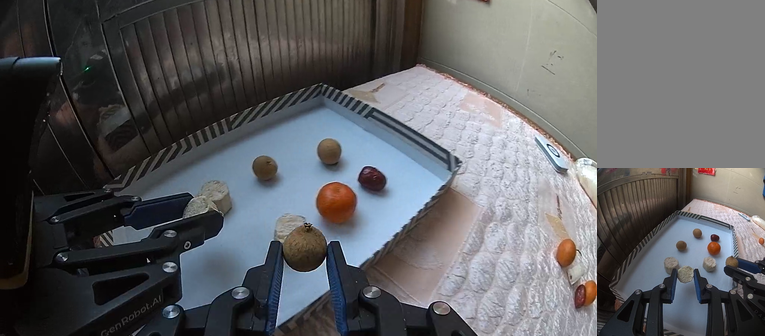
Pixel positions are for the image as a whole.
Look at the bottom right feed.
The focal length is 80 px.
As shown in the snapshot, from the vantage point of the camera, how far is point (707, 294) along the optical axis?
0.227 ft

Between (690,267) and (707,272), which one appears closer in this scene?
(690,267)

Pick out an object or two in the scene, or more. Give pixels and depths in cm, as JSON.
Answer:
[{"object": "tray", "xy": [636, 250], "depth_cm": 16.5}]

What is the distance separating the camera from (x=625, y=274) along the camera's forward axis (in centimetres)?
14.1

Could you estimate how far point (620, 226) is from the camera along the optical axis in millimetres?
192

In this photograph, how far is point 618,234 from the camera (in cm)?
19.4

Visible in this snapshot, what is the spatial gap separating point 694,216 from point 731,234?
0.495ft

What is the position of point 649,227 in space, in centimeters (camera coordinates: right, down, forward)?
(-15.5, -12.0, 35.3)

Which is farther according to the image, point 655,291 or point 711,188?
point 711,188

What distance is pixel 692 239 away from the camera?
22.9 centimetres

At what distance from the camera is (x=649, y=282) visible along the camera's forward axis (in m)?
0.147

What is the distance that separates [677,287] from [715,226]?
24.1 centimetres

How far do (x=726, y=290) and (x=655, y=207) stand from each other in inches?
17.18

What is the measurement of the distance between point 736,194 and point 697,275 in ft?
2.946

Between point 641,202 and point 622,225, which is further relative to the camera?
point 641,202

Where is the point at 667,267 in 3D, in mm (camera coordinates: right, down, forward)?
(-26, 29, 148)

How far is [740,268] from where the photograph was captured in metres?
0.114

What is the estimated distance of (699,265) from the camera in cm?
17.4
